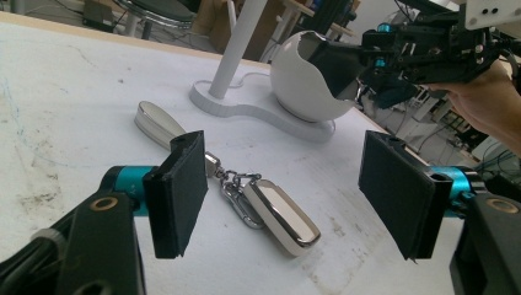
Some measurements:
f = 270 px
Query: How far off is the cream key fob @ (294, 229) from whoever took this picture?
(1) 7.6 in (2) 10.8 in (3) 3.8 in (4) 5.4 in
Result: 1
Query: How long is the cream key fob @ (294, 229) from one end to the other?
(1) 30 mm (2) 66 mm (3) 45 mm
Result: 2
